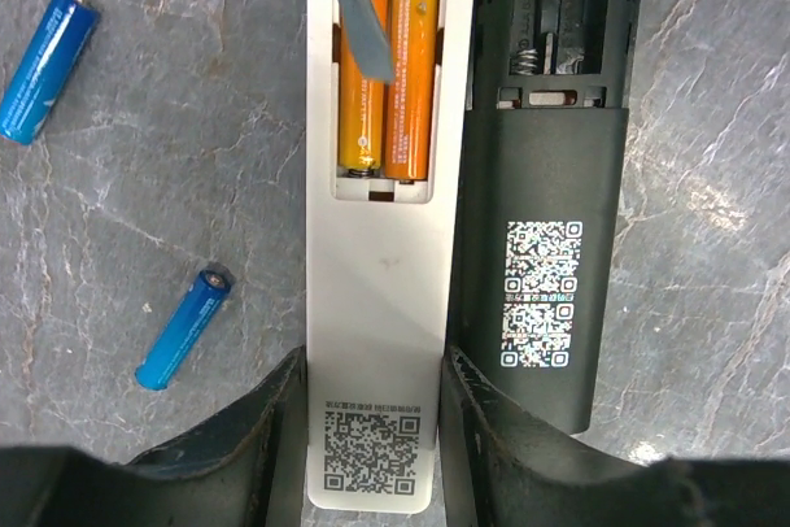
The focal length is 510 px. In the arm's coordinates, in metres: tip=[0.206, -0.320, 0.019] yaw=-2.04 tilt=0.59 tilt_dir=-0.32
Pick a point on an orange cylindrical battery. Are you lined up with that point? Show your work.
Orange cylindrical battery: pixel (414, 27)
Where the gripper would land: (374, 358)
Gap right in the picture ~ 0.011 m
Gap up in the picture ~ 0.085 m
Picture right, in the arm's axes = (cos(yaw), sin(yaw)) = (cos(-2.04), sin(-2.04)) = (-0.452, -0.892)
Picture up, in the arm's axes = (-sin(yaw), cos(yaw)) = (0.892, -0.452)
Move = gap right * picture right + gap up * picture up = 0.011 * (-0.452, -0.892) + 0.085 * (0.892, -0.452) = (0.071, -0.048) m
Goal = tip + move = (0.206, -0.320) + (0.071, -0.048) = (0.277, -0.368) m
Distance to move = sqrt(0.071**2 + (-0.048)**2) = 0.086 m
Lined up (within 0.02 m)? 0.086 >= 0.02, so no
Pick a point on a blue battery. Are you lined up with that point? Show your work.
Blue battery: pixel (68, 24)
Where the gripper would land: (374, 358)
Gap right in the picture ~ -0.077 m
Gap up in the picture ~ 0.091 m
Picture right, in the arm's axes = (cos(yaw), sin(yaw)) = (cos(-2.04), sin(-2.04)) = (-0.452, -0.892)
Picture up, in the arm's axes = (-sin(yaw), cos(yaw)) = (0.892, -0.452)
Move = gap right * picture right + gap up * picture up = -0.077 * (-0.452, -0.892) + 0.091 * (0.892, -0.452) = (0.116, 0.028) m
Goal = tip + move = (0.206, -0.320) + (0.116, 0.028) = (0.322, -0.292) m
Distance to move = sqrt(0.116**2 + 0.028**2) = 0.119 m
Lined up (within 0.02 m)? 0.119 >= 0.02, so no
